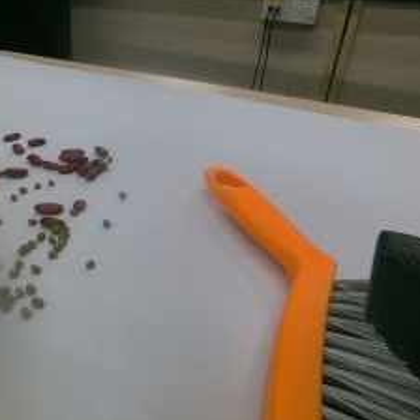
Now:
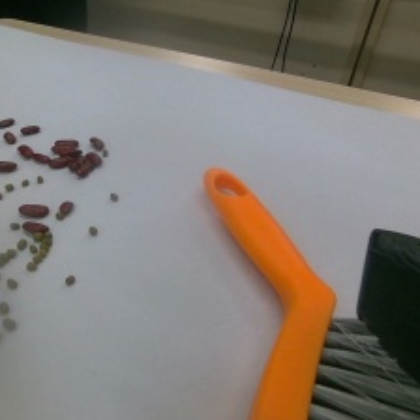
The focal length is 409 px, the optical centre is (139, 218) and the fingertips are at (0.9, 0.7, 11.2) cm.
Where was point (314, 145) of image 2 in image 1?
[301, 148]
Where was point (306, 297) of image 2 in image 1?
[309, 266]
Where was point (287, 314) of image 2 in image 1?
[293, 282]
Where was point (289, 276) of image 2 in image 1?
[292, 250]
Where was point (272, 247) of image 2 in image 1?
[275, 228]
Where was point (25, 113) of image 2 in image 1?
[29, 128]
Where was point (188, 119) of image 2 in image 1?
[183, 129]
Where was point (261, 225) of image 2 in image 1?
[263, 211]
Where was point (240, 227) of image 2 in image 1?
[244, 214]
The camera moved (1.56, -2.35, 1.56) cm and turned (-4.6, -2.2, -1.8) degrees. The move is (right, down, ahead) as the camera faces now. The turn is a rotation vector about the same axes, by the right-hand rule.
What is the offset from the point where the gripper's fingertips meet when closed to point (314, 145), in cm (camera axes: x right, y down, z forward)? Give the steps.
In image 1: (301, 148)
Lens distortion: small
Corrected for the turn = (301, 148) rotated by (4.6, 2.2, 1.8) degrees = (325, 118)
Disparity in y = 118 - 145 = -27 px
Pixels from centre = 118 - 218 = -100 px
Depth = (focal length · move down - pixels from centre · move ahead) / disparity = (409 · (-2.35) - (-100) · 1.56) / (-27) = (-961.15 - (-156)) / (-27) = -805.15 / (-27) = 29.8 cm
Right of the camera = (x - centre x) · depth / focal length = (314 - 139) · 29.8 / 409 = 12.8 cm
Down from the camera = (y - centre y) · depth / focal length = (145 - 218) · 29.8 / 409 = -5.3 cm
From the fingertips = (right, down, depth) - fingertips = (12.8, -5.3, 29.8) - (0.9, 0.7, 11.2) = (11.9, -6.0, 18.6) cm
Between the fingers? no
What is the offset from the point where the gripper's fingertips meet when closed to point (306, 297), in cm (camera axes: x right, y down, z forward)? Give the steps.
In image 1: (309, 266)
Lens distortion: small
Corrected for the turn = (309, 266) rotated by (4.6, 2.2, 1.8) degrees = (325, 239)
Disparity in y = 239 - 297 = -58 px
Pixels from centre = 239 - 218 = 21 px
Depth = (focal length · move down - pixels from centre · move ahead) / disparity = (409 · (-2.35) - 21 · 1.56) / (-58) = (-961.15 - 32.76) / (-58) = -993.91 / (-58) = 17.1 cm
Right of the camera = (x - centre x) · depth / focal length = (306 - 139) · 17.1 / 409 = 7.0 cm
Down from the camera = (y - centre y) · depth / focal length = (297 - 218) · 17.1 / 409 = 3.3 cm
From the fingertips = (right, down, depth) - fingertips = (7.0, 3.3, 17.1) - (0.9, 0.7, 11.2) = (6.1, 2.6, 5.9) cm
Between the fingers? no
